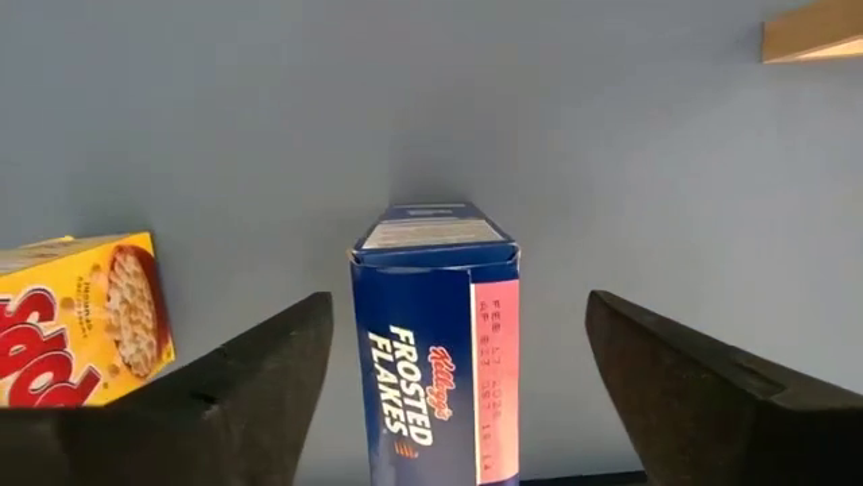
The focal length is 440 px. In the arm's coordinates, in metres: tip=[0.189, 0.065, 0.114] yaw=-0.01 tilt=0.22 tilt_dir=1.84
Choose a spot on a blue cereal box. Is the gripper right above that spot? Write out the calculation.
Blue cereal box: at (436, 344)
Where the gripper would land: (471, 312)
Error right in the image ≈ -0.009 m
Error up in the image ≈ -0.007 m
Image right, in the arm's axes = (cos(yaw), sin(yaw)) = (cos(-0.01), sin(-0.01)) = (1.000, -0.010)
Image up, in the arm's axes = (-sin(yaw), cos(yaw)) = (0.010, 1.000)
Move = error right × image right + error up × image up = -0.009 × (1.000, -0.010) + (-0.007) × (0.010, 1.000) = (-0.009, -0.007) m
Target = tip + move = (0.189, 0.065) + (-0.009, -0.007) = (0.180, 0.058) m
Distance to move = √((-0.009)² + (-0.007)²) = 0.011 m
Lined up (within 0.02 m)? 0.011 < 0.02, so yes
